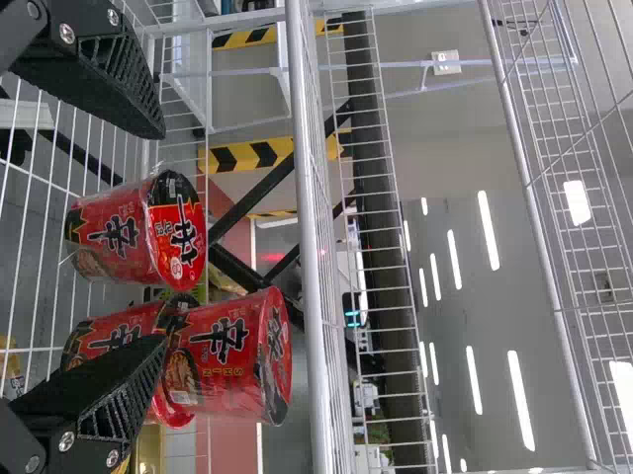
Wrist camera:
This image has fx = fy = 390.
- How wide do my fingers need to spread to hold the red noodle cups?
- 10.7cm.
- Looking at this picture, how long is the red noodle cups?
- 15.1cm.
